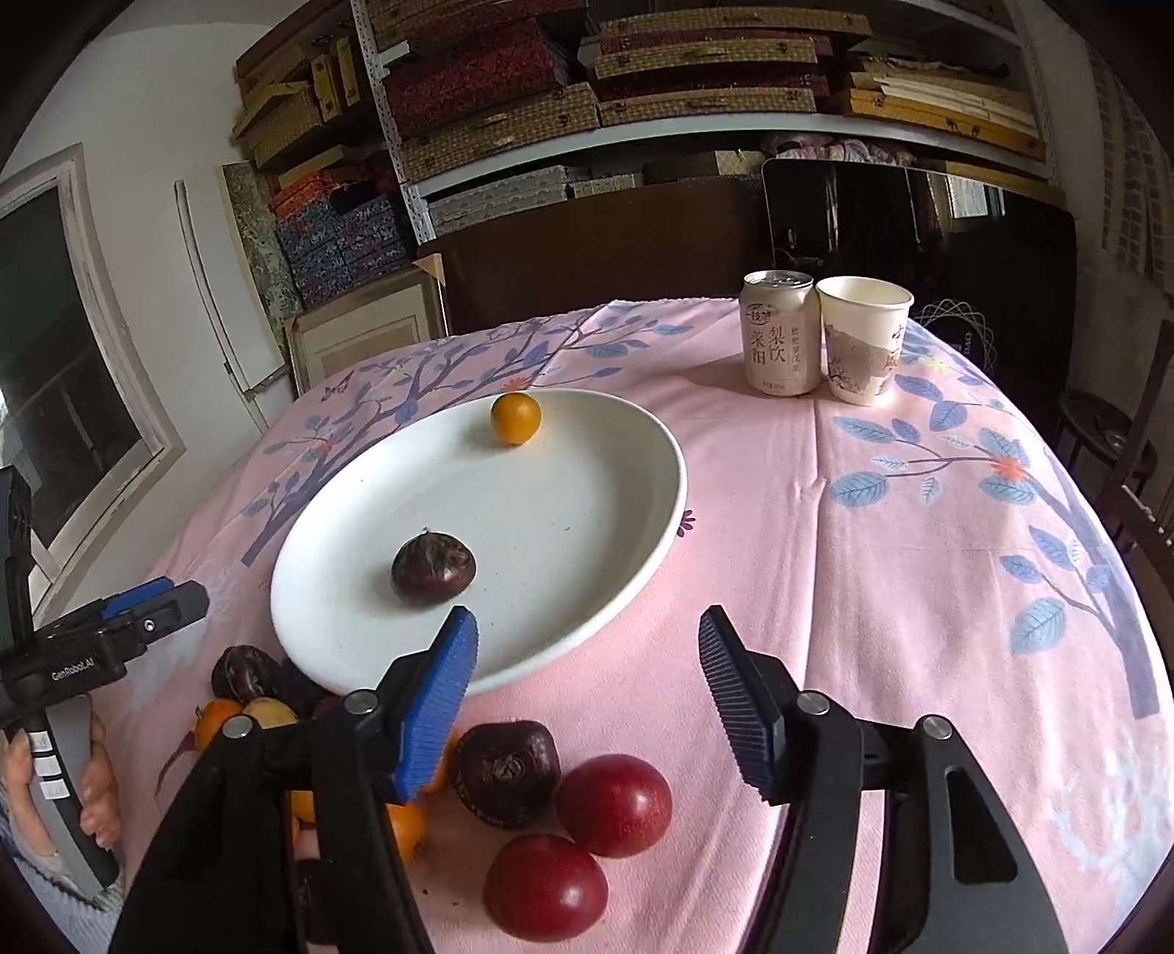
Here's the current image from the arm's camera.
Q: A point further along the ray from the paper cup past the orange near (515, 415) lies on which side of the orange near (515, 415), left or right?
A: left
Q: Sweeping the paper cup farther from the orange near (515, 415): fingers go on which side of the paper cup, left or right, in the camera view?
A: left
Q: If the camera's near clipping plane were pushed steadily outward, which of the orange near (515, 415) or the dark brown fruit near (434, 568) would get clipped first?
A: the dark brown fruit
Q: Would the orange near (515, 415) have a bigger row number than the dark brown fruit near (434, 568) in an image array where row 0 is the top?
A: no
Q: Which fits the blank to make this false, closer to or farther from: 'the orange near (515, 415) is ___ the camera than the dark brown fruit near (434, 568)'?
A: closer to
